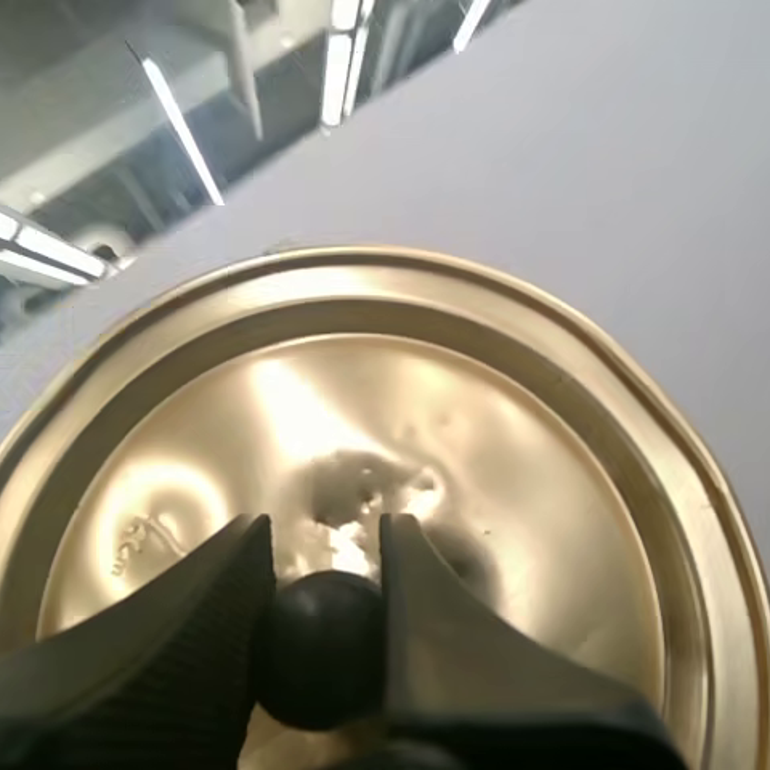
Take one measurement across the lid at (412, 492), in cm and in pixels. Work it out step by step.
Physical size ~ 15.6 cm
Edges: (4, 446), (745, 530)
Size in the image = sqrt((745 - 4)**2 + (530 - 446)**2) = 746 px
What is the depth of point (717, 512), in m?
0.12
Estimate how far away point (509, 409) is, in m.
0.14
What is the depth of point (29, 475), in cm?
13.5
